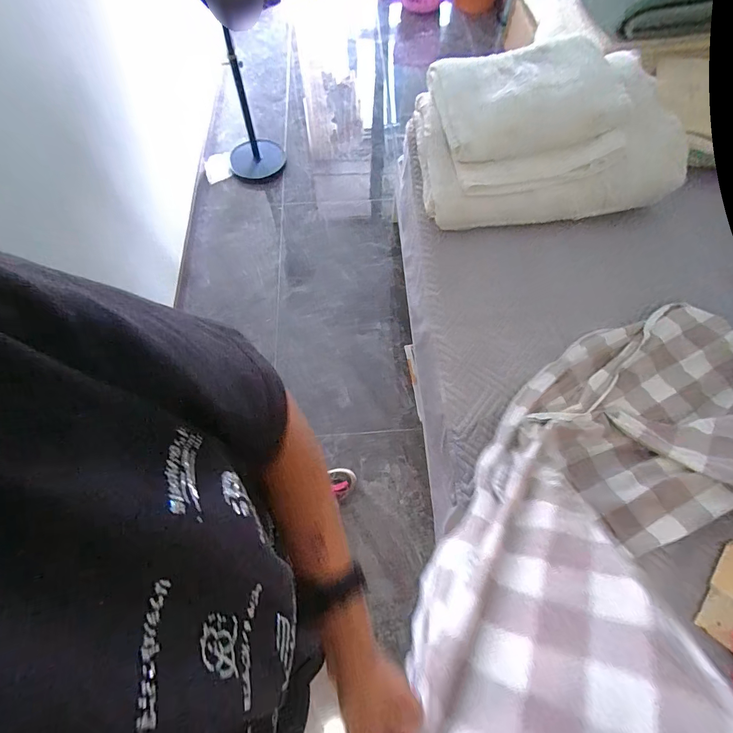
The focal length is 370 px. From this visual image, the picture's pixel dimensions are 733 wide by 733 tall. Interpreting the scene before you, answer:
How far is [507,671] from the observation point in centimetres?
42.4

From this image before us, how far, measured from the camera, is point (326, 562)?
32.2 cm

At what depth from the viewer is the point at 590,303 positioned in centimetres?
116.4

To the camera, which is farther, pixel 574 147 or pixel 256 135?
pixel 256 135

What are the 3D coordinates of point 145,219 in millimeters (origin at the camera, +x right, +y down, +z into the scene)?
(-947, -631, 1604)

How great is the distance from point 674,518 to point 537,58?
3.853 ft

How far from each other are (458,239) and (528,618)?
92.6 centimetres

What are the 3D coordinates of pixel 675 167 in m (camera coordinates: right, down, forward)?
(0.814, -0.523, 0.985)

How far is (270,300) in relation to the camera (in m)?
1.719

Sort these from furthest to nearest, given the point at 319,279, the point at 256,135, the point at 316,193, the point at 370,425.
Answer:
the point at 256,135
the point at 316,193
the point at 319,279
the point at 370,425

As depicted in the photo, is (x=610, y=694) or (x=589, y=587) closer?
(x=610, y=694)

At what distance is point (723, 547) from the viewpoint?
0.752 m

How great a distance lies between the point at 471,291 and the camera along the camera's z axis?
3.378 feet

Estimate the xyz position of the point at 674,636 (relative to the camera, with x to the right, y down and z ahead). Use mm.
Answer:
(348, 305, 422)

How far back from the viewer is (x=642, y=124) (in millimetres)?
931

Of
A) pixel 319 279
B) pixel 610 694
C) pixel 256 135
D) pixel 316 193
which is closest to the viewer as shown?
pixel 610 694

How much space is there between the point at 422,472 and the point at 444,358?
0.583 m

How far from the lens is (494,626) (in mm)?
466

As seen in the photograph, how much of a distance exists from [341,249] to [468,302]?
1.013 m

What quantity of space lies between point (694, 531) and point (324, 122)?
2751mm

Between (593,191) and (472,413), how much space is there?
2.266ft

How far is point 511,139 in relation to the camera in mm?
954

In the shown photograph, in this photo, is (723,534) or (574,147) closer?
(723,534)
